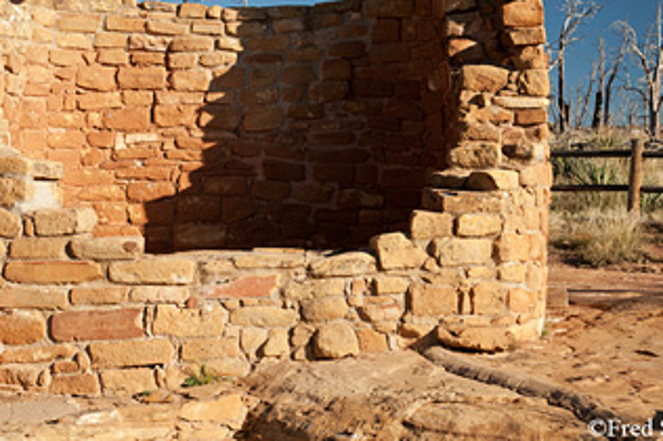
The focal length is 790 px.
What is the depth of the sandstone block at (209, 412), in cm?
441.8
